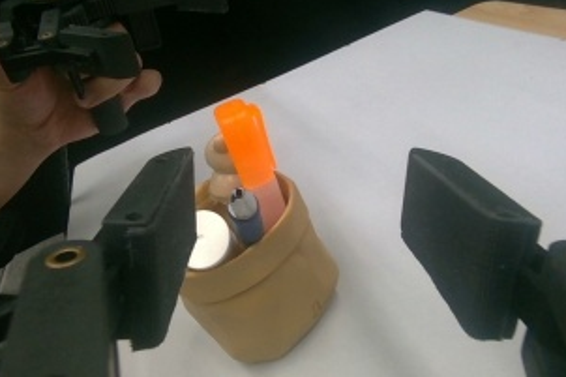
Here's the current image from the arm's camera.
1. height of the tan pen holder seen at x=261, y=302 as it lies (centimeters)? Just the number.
7.2
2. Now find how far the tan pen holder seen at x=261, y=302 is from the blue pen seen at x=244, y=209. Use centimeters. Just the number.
7.1
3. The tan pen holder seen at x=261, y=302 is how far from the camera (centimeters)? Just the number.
18.6
